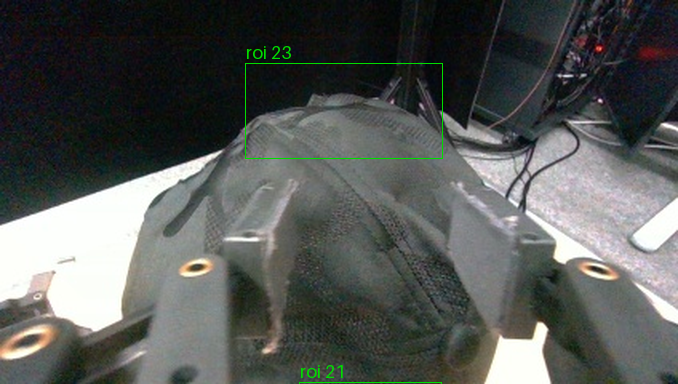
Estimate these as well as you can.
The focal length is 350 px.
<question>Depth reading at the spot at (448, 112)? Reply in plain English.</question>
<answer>In this image, the depth of the spot at (448, 112) is roughly 150.9 cm.</answer>
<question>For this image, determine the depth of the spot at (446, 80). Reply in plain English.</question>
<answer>The distance between the camera and the spot at (446, 80) comes out to 142.9 cm.</answer>
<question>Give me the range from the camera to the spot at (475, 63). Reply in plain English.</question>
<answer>The spot at (475, 63) lies at roughly 128.4 cm from the camera.</answer>
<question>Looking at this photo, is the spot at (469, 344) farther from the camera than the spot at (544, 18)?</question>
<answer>No.</answer>
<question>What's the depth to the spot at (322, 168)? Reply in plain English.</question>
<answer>The camera sees the spot at (322, 168) at a depth of 12.1 cm.</answer>
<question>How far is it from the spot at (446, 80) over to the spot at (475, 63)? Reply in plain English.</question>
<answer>The spot at (475, 63) lies at a distance from the spot at (446, 80) of about 15.9 cm.</answer>
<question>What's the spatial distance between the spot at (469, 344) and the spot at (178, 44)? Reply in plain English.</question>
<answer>The actual distance between the spot at (469, 344) and the spot at (178, 44) is close to 109.3 cm.</answer>
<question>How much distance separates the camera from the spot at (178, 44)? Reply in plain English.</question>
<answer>The range from the camera to the spot at (178, 44) is 97.3 cm.</answer>
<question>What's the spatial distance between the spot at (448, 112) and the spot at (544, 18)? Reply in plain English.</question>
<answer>The actual distance between the spot at (448, 112) and the spot at (544, 18) is close to 47.6 cm.</answer>
